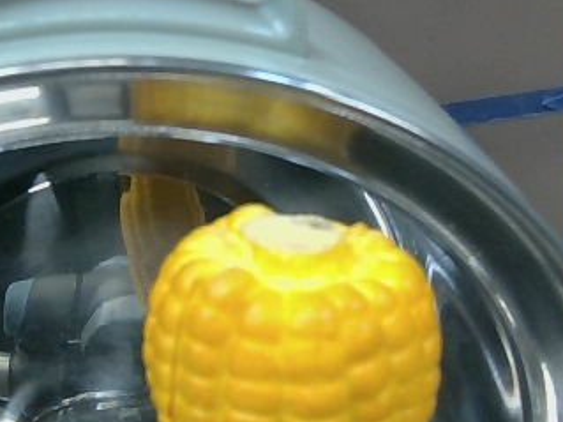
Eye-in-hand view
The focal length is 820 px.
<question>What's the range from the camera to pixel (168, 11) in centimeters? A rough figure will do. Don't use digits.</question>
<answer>Fifteen centimetres</answer>
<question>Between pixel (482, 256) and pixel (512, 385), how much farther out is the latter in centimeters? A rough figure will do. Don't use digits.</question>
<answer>Three centimetres</answer>
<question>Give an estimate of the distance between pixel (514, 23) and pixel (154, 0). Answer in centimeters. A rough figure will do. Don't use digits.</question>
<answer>Eighteen centimetres</answer>
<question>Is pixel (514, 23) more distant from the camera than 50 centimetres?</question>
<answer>No</answer>
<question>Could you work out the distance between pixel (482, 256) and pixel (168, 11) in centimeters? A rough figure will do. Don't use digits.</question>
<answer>Eight centimetres</answer>
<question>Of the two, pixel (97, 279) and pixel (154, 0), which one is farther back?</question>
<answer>Pixel (97, 279)</answer>
